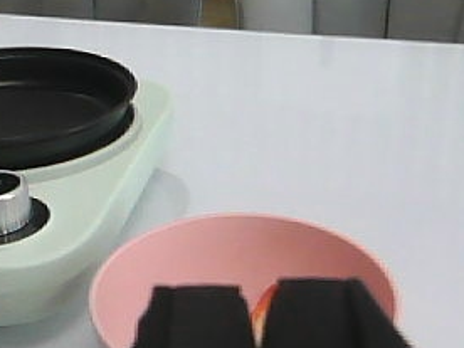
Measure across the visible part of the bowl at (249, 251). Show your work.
True span ≈ 13.5 cm
Edges: (89, 298), (374, 255)
Span in the image = √((374 - 89)² + (298 - 255)²) = 288 px
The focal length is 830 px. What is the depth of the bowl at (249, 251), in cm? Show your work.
Depth = focal length × true span / span in the image = 830 × 13.5 / 288 = 38.9 cm
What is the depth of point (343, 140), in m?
0.65
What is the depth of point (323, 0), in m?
1.34
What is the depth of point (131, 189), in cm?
46.4
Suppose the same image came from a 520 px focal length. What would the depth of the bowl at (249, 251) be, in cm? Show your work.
Depth = focal length × true span / span in the image = 520 × 13.5 / 288 = 24.4 cm
